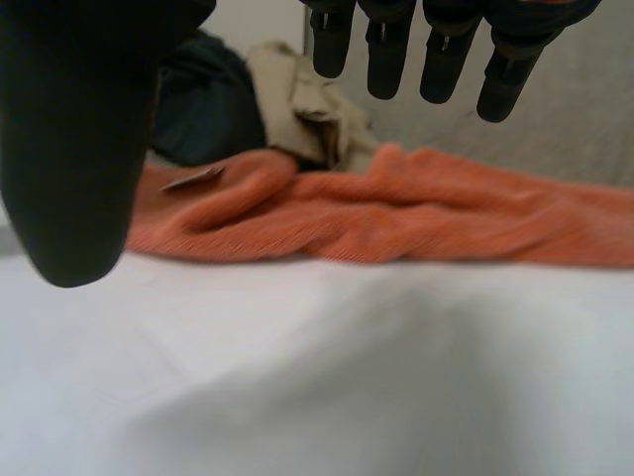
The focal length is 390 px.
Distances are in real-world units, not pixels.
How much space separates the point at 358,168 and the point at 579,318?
14.35 inches

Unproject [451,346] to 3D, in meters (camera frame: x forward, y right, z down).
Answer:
(0.185, 0.065, 0.053)

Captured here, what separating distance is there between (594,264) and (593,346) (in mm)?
112

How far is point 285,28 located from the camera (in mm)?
751

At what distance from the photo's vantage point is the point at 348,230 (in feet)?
0.886

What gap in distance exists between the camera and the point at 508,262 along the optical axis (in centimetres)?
26.3

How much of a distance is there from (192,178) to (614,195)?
46.2 cm

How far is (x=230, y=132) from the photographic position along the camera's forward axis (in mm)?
405

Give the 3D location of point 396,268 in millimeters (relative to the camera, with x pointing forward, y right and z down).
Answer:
(251, 53, 21)

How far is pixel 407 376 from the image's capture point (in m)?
0.169

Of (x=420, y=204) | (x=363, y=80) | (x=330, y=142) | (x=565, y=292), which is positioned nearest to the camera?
(x=565, y=292)

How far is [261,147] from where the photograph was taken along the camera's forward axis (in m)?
0.443

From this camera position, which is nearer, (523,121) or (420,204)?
(420,204)

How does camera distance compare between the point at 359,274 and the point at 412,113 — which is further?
the point at 412,113

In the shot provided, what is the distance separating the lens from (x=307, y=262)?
253 millimetres

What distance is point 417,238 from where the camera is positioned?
0.267m

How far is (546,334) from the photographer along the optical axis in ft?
0.635

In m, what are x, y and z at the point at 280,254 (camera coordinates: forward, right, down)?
(0.258, -0.022, 0.013)

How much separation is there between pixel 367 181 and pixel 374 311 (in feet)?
0.519

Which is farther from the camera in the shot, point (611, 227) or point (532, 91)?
point (532, 91)

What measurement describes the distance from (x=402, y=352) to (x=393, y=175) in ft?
0.654

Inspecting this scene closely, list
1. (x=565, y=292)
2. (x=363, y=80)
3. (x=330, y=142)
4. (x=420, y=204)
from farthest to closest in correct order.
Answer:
(x=363, y=80) > (x=330, y=142) > (x=420, y=204) > (x=565, y=292)
